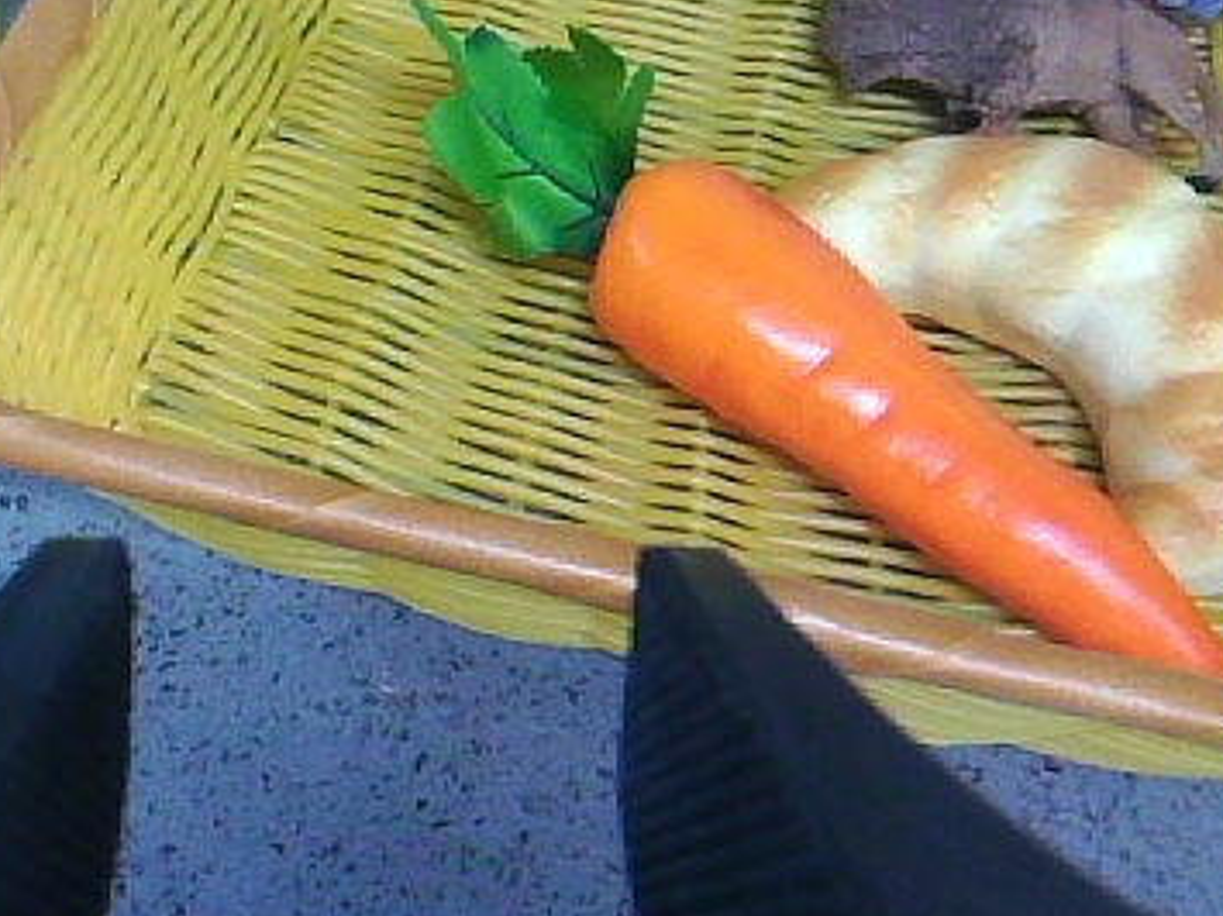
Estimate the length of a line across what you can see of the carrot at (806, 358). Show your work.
Real span ≈ 3.6 cm
Edges: (741, 429), (873, 287)
Apparent span = sqrt((873 - 741)^2 + (429 - 287)^2) = 194 px
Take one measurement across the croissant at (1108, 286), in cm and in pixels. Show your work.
Real span ≈ 4.4 cm
Edges: (1038, 360), (1195, 196)
Apparent span = sqrt((1195 - 1038)^2 + (360 - 196)^2) = 227 px
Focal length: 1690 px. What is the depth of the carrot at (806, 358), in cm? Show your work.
Depth = focal length * real span / apparent span = 1690 * 3.6 / 194 = 31.4 cm
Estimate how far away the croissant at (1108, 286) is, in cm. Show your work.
Depth = focal length * real span / apparent span = 1690 * 4.4 / 227 = 32.8 cm
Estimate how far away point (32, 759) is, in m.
0.087
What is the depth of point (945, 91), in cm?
38.5
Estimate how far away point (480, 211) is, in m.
0.365
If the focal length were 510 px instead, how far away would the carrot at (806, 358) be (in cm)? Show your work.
Depth = focal length * real span / apparent span = 510 * 3.6 / 194 = 9.5 cm
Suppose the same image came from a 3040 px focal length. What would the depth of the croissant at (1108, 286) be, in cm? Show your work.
Depth = focal length * real span / apparent span = 3040 * 4.4 / 227 = 58.9 cm
